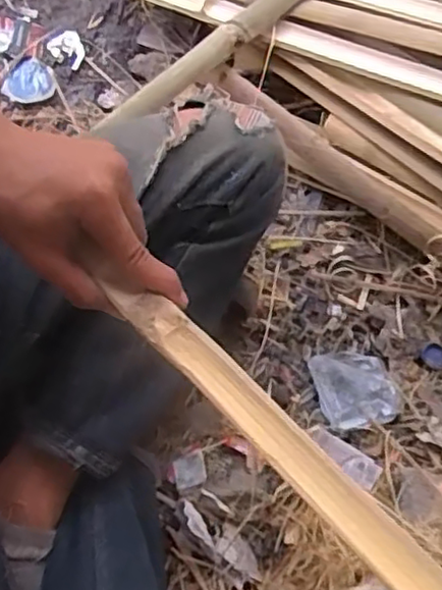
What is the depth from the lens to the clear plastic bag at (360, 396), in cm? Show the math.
Opposite edges: (315, 391), (398, 391)
True size across the line of sight ≈ 9.5 cm
Apparent size = 398 - 315 = 83 px
Focal length ≈ 660 px
Distance from the camera = focal length * true size / apparent size = 660 * 9.5 / 83 = 75.5 cm
